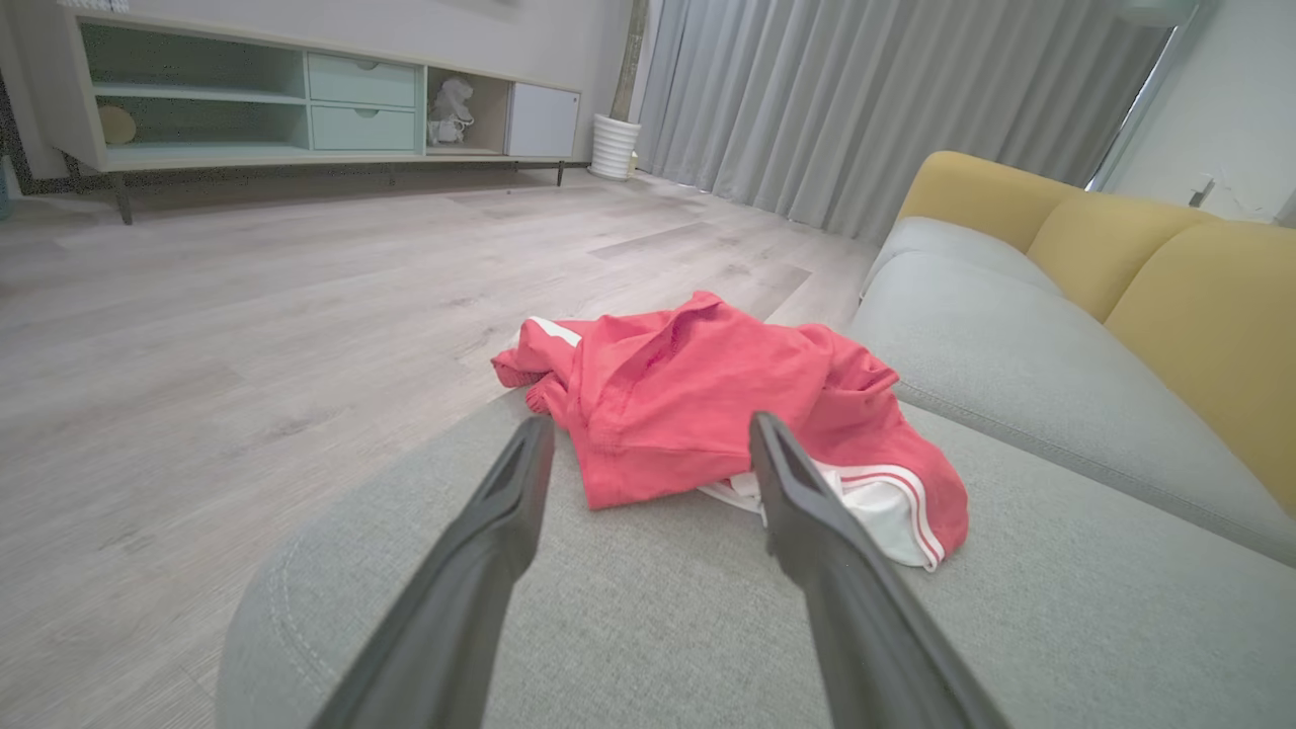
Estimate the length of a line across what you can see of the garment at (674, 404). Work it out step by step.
Actual size: about 32.7 cm
Edge pixels: (496, 372), (939, 453)
Size in the image = sqrt((939 - 496)^2 + (453 - 372)^2) = 450 px
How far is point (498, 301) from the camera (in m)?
1.340
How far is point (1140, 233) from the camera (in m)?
1.331
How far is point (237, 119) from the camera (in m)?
1.499
